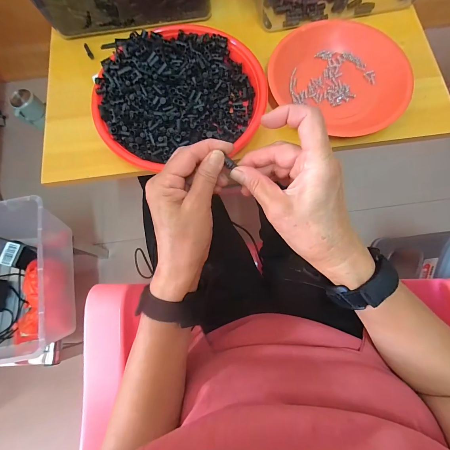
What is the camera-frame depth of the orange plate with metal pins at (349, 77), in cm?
39.2
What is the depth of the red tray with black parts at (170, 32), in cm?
38.5
